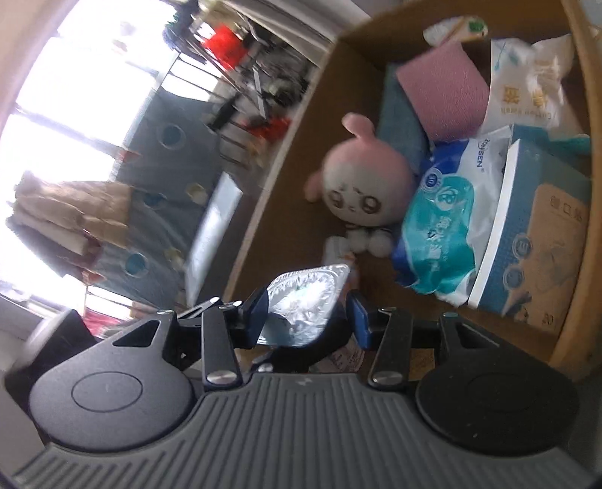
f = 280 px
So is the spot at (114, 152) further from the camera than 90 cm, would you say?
Yes.
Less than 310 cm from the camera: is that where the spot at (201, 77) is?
Yes.
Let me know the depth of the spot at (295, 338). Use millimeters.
Estimated at 124 mm.
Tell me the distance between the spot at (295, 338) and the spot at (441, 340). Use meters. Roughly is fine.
My estimate is 0.07 m.
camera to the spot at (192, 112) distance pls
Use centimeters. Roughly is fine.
The depth is 222 cm.
